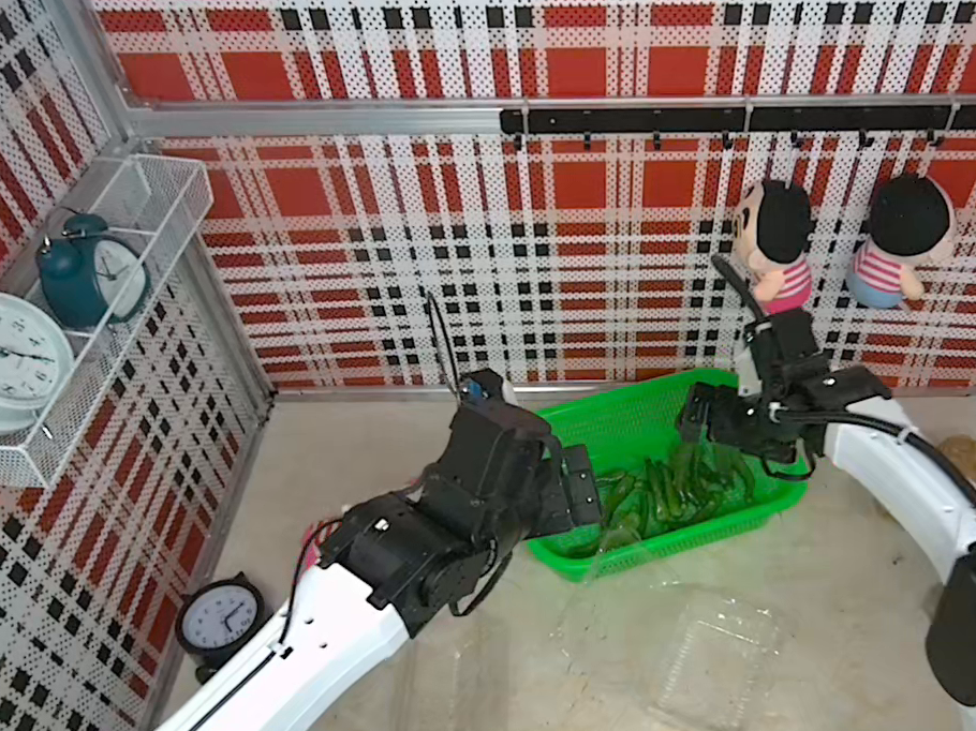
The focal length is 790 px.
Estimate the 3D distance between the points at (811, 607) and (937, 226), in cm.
48.7
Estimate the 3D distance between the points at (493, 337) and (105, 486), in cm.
56.5
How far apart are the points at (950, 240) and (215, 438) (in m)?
1.038
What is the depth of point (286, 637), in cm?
45.8
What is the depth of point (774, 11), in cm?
84.8
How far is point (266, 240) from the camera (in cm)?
106.8
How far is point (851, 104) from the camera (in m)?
0.922
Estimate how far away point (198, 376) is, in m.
1.116
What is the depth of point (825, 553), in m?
1.034
